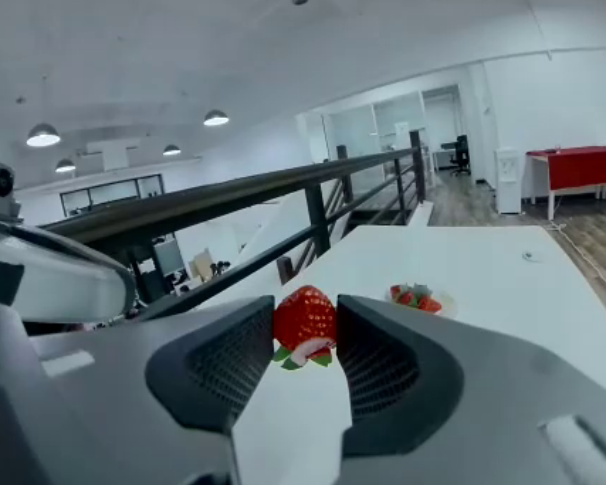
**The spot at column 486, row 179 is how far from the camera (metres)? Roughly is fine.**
The camera is 3.32 m from the spot at column 486, row 179.

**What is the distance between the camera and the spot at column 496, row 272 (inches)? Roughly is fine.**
Close to 12 in.

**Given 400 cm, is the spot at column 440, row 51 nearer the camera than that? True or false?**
True

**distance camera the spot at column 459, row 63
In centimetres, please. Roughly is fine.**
It's 177 cm away.

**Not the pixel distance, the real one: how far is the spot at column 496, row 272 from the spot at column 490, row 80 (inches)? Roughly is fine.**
I'd say 126 in.

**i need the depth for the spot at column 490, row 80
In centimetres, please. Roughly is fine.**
It's roughly 167 cm from the lens.

